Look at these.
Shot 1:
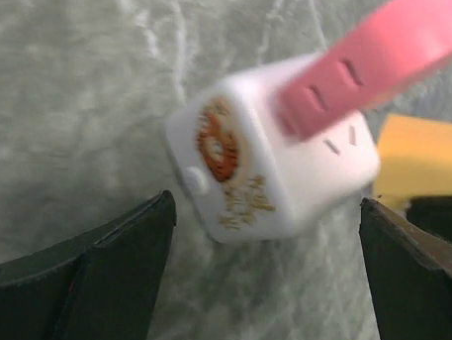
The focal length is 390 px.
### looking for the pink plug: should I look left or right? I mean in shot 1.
right

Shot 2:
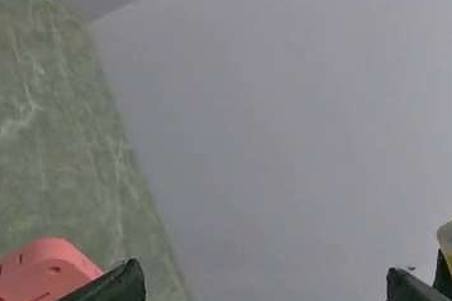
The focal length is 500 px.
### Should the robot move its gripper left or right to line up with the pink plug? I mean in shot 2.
left

